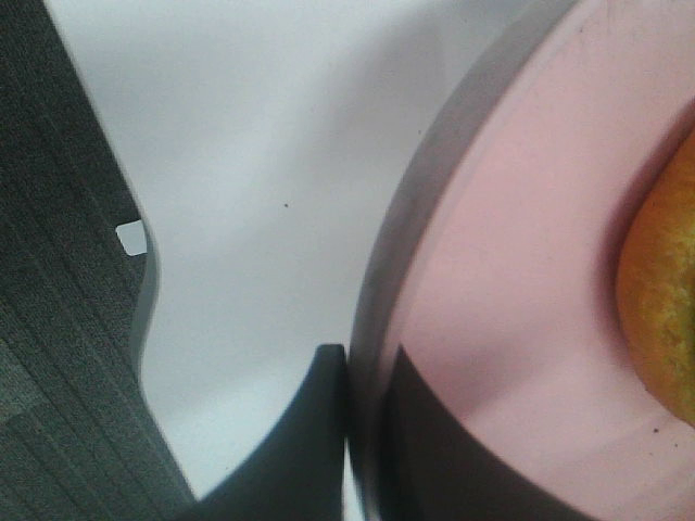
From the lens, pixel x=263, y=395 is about 21.5 cm away.
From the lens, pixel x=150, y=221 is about 16.3 cm away.
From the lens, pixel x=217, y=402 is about 20.5 cm away.
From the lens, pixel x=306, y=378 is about 9.7 cm away.
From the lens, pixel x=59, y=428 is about 93.9 cm away.
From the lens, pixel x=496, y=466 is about 7.4 cm away.
